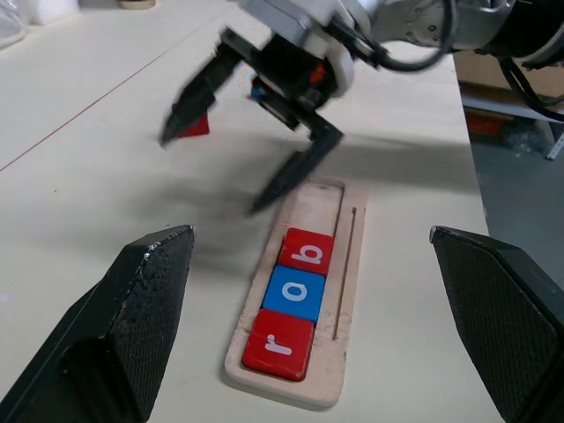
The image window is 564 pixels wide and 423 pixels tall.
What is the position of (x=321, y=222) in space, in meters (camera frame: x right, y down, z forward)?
(0.029, 0.008, 0.269)

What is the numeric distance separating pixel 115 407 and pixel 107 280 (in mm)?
23

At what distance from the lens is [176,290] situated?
0.09 m

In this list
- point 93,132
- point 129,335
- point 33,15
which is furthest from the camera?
point 33,15

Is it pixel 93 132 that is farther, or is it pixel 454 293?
pixel 93 132

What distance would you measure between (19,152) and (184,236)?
1.049 ft

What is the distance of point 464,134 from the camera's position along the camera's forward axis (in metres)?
0.39

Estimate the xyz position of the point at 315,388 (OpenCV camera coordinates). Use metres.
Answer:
(0.017, 0.092, 0.180)

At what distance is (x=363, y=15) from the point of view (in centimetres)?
21.0

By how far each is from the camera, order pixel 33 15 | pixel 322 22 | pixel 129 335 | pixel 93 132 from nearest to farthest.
1. pixel 129 335
2. pixel 322 22
3. pixel 93 132
4. pixel 33 15

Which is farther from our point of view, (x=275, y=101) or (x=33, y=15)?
(x=33, y=15)

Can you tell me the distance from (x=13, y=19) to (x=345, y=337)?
24.25 inches

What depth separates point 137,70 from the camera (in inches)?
18.16

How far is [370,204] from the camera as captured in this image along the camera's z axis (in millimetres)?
292

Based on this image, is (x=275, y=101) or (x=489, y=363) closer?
(x=489, y=363)

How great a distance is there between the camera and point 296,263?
232 mm

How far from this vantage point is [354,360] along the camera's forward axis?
0.20 meters

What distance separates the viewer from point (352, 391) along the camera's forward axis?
183mm

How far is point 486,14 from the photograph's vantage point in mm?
247

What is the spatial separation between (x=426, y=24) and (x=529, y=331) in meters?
0.25

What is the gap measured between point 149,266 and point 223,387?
0.14 metres

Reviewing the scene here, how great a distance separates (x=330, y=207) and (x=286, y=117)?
0.277 ft

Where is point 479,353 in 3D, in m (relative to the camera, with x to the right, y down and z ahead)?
(0.045, 0.033, 0.079)
